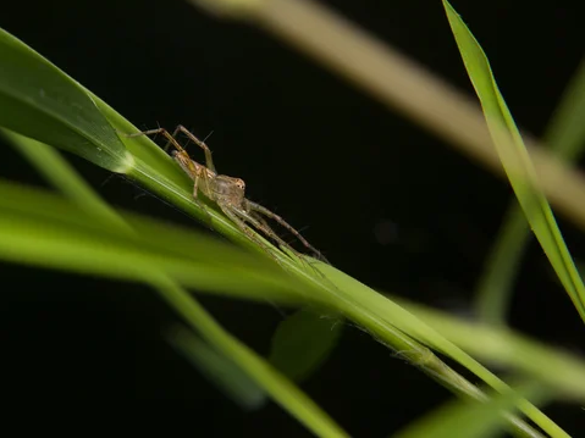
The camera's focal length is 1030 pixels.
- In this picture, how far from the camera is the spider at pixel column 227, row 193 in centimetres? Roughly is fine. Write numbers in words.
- nine centimetres
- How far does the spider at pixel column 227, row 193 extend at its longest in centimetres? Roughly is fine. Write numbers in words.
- two centimetres
